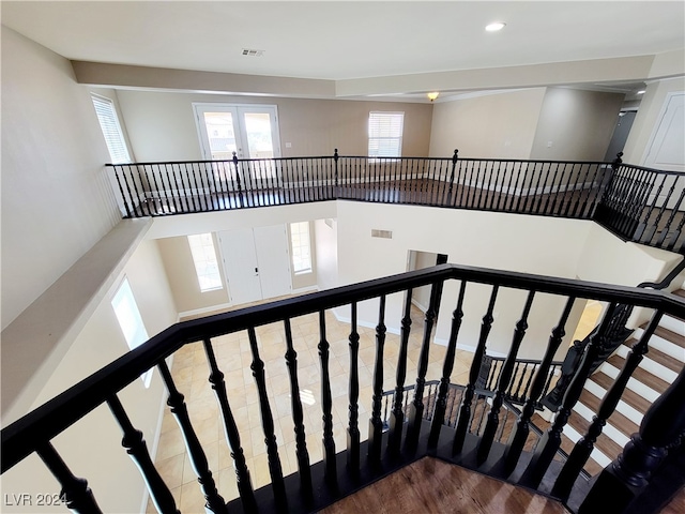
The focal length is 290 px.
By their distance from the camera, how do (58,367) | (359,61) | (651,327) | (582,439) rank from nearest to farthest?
1. (651,327)
2. (582,439)
3. (58,367)
4. (359,61)

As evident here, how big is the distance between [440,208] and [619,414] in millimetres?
3447

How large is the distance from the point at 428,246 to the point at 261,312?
16.4ft

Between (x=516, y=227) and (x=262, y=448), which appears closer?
(x=262, y=448)

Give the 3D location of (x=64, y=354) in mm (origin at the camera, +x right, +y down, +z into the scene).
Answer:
(-2010, 709, 2127)

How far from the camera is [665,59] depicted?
351 cm

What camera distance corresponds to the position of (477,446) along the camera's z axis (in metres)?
1.32

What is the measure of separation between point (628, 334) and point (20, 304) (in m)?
5.64

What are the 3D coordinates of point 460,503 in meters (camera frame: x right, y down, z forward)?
(0.46, 0.97, 1.15)

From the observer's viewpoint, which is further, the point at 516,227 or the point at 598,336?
the point at 516,227

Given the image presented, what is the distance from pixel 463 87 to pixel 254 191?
447 centimetres

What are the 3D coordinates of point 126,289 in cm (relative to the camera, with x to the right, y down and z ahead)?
(-298, 45, 406)

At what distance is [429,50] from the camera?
136 inches

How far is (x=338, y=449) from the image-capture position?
14.8ft

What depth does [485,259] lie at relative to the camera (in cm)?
510

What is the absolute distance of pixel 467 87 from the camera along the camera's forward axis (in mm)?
4414

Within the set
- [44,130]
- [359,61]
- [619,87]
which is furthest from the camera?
[619,87]

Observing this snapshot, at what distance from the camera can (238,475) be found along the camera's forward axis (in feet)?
3.26

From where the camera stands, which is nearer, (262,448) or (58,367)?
(58,367)

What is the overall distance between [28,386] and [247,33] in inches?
129

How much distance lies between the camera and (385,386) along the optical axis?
500 centimetres

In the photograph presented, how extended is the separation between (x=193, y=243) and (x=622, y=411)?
7387 mm

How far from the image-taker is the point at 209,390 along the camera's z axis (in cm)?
499
